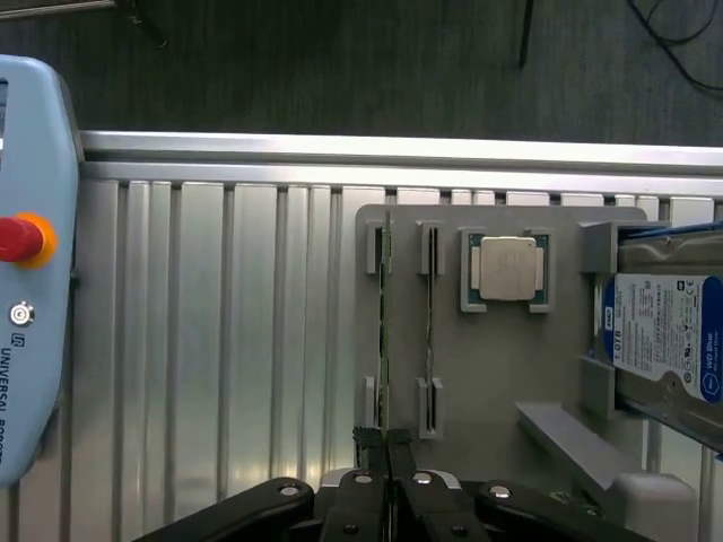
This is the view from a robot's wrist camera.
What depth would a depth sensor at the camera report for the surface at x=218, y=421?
It's roughly 329 millimeters from the lens.

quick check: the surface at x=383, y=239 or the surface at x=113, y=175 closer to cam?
The surface at x=383, y=239, I think.

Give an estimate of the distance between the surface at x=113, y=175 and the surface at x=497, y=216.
Estimated: 283 millimeters.

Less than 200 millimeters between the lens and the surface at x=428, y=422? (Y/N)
N

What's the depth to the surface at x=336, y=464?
Its depth is about 327 millimeters.

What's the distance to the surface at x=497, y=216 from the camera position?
317 millimeters from the camera.

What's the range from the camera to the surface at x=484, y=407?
Its depth is about 317 millimeters.

